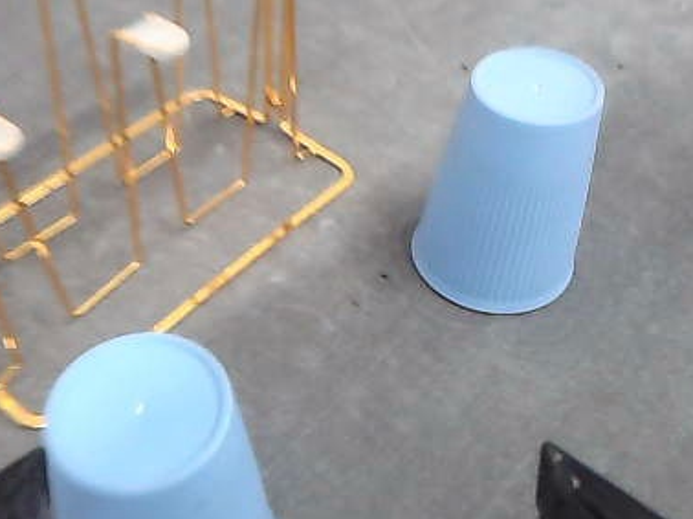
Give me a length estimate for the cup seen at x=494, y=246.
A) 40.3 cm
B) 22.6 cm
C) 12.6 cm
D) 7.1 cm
C) 12.6 cm
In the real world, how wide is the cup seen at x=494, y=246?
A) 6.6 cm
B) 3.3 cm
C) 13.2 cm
A) 6.6 cm
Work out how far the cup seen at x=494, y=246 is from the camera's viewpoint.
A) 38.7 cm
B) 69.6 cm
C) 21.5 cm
A) 38.7 cm
